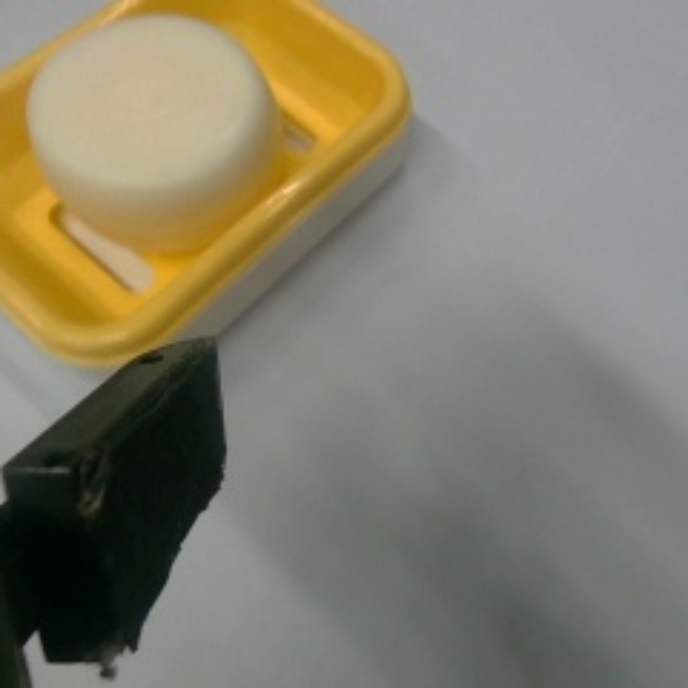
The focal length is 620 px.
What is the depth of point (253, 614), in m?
0.161
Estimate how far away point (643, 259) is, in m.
0.212
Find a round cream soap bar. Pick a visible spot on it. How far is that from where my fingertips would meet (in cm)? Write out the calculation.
Where the fingertips would meet: pixel (460, 391), depth ~ 11.2 cm
Round cream soap bar: pixel (153, 110), depth ~ 16.2 cm
Forward = object depth - fingertip depth = 16.2 - 11.2 = 5.0 cm
Right of the fingertips ~ -7.6 cm
Down from the fingertips ~ -7.0 cm
Straight-line distance = sqrt(forward**2 + right**2 + down**2) = sqrt(5.0**2 + (-7.6)**2 + (-7.0)**2) = 11.5 cm
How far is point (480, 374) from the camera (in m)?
0.192
